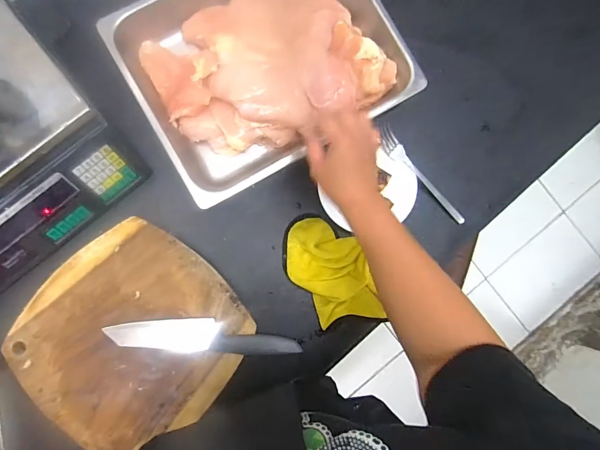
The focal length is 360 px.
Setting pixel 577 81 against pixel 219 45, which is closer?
pixel 219 45

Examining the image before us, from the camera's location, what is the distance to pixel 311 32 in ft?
1.725

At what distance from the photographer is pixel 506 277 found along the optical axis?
1458 millimetres

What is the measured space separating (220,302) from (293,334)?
0.124 meters

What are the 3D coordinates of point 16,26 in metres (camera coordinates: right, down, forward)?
(-0.341, -0.239, 0.388)

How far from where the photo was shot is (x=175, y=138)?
51.5 centimetres

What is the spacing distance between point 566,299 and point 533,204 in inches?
13.61

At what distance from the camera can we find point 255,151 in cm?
55.6

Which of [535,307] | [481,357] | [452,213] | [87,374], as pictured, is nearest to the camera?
[481,357]

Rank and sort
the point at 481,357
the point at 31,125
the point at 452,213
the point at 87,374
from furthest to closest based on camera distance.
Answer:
the point at 452,213 → the point at 87,374 → the point at 31,125 → the point at 481,357

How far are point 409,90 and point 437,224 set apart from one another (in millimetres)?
219

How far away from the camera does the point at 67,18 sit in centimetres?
49.8

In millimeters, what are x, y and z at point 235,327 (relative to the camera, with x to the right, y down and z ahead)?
(-96, 147, 507)

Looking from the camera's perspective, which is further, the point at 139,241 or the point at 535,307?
the point at 535,307

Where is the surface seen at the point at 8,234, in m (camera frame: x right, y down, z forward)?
(-0.386, 0.013, 0.427)

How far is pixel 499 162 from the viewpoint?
620 millimetres

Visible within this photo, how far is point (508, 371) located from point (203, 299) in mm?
359

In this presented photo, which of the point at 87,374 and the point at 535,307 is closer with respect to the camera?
the point at 87,374

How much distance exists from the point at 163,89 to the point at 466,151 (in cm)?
50.2

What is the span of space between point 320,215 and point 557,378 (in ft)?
3.557

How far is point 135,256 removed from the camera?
492 mm

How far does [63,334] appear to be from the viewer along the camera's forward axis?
18.29 inches

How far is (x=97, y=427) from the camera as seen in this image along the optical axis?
0.465m
